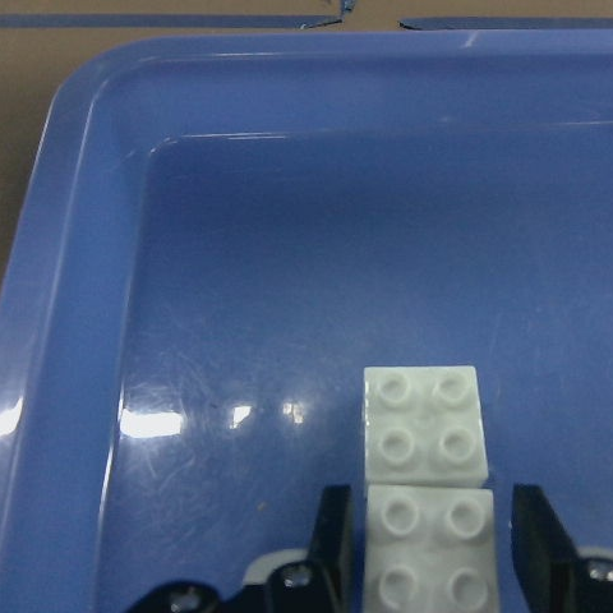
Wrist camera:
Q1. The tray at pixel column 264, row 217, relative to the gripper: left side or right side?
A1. left

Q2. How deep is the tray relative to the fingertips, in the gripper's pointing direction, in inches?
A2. 2.6

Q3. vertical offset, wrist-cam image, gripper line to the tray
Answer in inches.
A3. up 3.4

